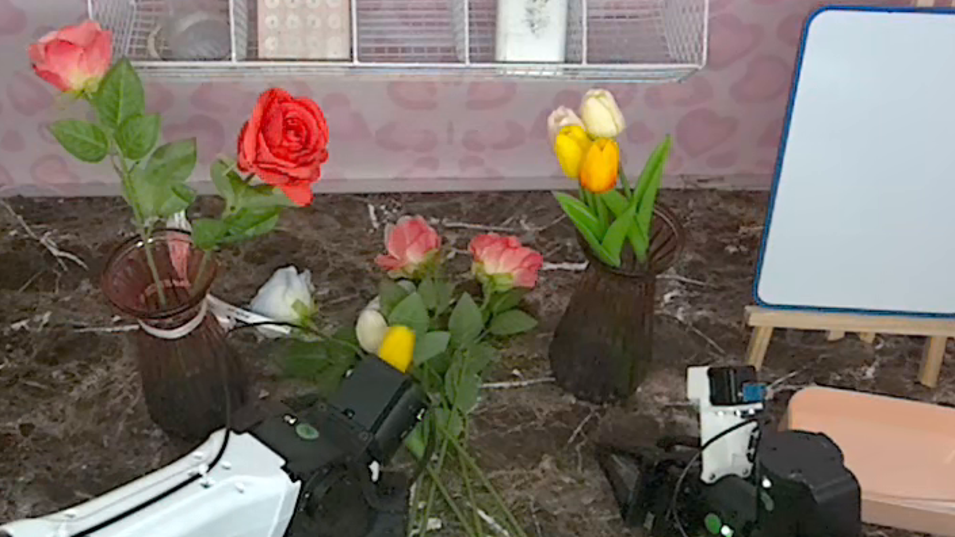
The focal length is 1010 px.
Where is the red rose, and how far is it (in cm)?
(283, 138), 73.8 cm
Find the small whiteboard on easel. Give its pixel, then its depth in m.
(886, 213), 0.961 m
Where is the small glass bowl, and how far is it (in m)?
(188, 38), 0.940 m
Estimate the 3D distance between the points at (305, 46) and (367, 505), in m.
0.446
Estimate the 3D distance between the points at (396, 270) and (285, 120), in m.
0.402
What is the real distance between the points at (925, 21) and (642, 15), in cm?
26.3
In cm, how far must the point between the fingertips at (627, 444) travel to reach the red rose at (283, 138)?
41.3
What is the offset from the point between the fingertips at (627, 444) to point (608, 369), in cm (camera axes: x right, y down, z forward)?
0.3, -5.7, 9.7
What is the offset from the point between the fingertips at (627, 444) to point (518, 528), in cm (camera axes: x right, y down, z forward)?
-9.2, 8.7, 4.9
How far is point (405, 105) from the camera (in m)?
1.186
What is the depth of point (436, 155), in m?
1.241
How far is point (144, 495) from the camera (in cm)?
54.2
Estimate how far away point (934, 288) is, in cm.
99.2
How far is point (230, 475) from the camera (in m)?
0.593
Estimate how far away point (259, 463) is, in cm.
61.3
